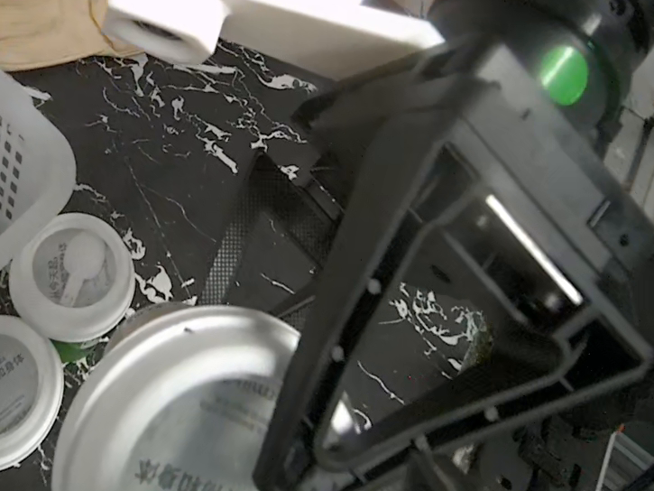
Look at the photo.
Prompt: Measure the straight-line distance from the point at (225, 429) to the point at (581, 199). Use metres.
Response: Around 0.10 metres.

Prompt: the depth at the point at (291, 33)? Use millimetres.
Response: 167 millimetres.

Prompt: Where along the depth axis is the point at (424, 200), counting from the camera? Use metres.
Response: Its depth is about 0.14 metres.

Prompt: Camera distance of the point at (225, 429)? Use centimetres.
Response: I'd say 15 centimetres.

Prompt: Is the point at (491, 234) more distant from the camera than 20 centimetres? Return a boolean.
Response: false

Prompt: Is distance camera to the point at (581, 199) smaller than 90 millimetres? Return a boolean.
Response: false

